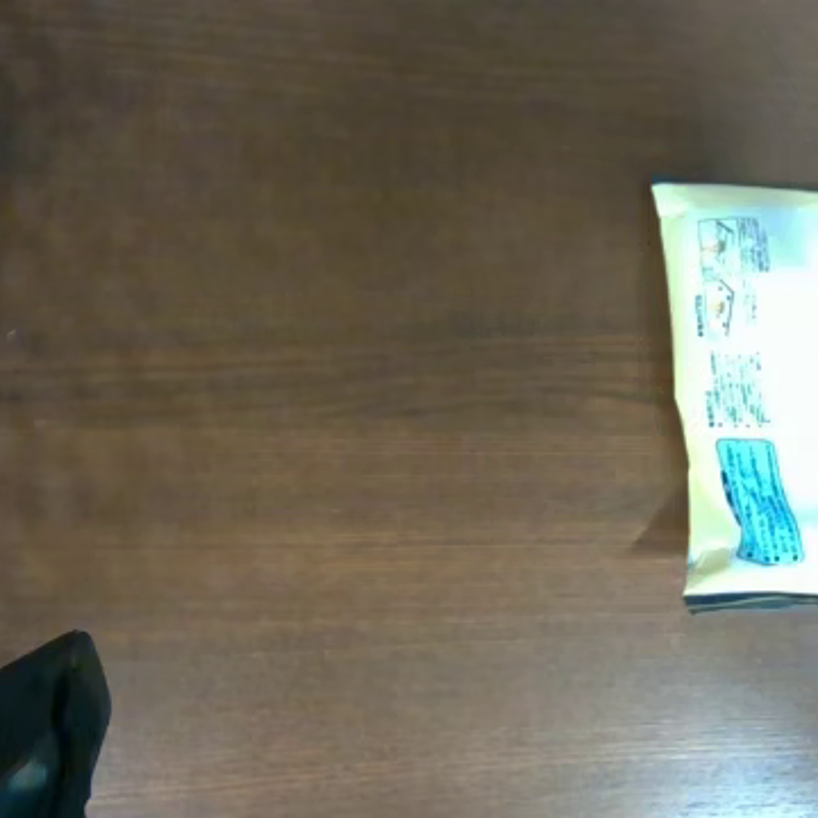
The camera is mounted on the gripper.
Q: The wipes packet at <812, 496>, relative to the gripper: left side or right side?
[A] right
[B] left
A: A
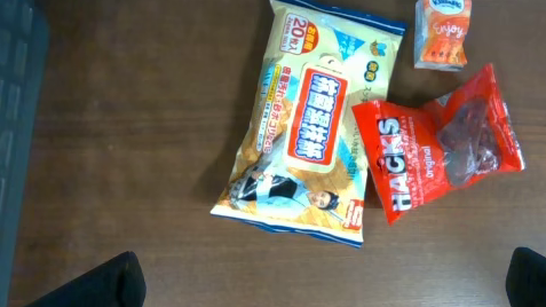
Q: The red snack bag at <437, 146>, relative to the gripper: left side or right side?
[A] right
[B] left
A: A
